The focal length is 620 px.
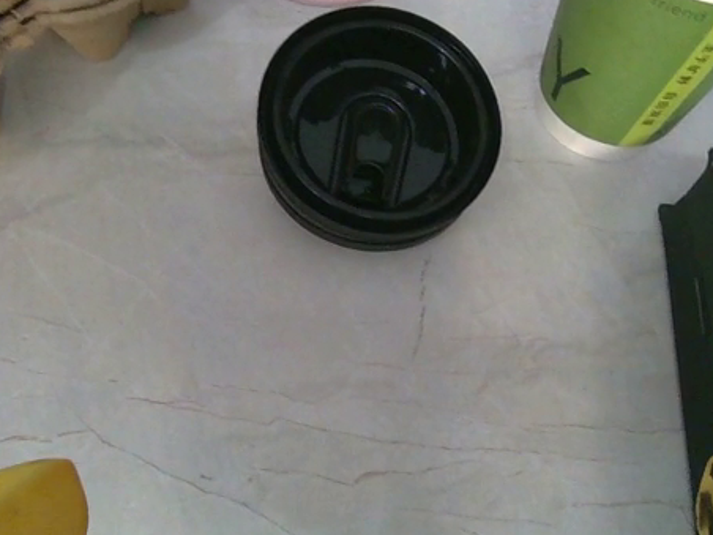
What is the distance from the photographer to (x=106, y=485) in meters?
0.203

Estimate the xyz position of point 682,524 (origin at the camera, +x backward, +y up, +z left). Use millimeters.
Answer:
(-206, -88, -111)

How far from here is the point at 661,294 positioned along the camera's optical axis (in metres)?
0.246

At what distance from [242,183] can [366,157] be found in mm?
56

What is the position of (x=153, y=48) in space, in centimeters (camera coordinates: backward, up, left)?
(-28.9, 10.2, 9.4)

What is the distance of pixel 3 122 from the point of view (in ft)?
0.869

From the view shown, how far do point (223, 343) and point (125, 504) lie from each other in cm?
6.0

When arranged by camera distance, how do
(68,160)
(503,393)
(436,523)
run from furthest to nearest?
(68,160) → (503,393) → (436,523)

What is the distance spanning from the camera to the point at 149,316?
0.753 feet

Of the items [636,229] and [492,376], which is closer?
[492,376]

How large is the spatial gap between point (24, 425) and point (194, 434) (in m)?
0.056

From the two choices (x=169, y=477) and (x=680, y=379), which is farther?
(x=680, y=379)

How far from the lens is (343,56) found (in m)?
0.242

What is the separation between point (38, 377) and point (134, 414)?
0.036 meters

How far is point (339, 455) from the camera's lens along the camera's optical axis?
21.1 centimetres

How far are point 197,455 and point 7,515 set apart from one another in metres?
0.134

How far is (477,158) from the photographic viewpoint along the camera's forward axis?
22.5cm

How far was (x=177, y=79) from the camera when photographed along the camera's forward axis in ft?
0.923

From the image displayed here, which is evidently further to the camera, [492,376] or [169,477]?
[492,376]

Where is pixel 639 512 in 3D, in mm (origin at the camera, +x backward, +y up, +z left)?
(-208, -83, -97)

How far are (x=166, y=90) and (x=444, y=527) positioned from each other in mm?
213

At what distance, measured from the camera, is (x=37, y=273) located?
23.4 cm

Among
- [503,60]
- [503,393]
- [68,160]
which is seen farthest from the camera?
[503,60]
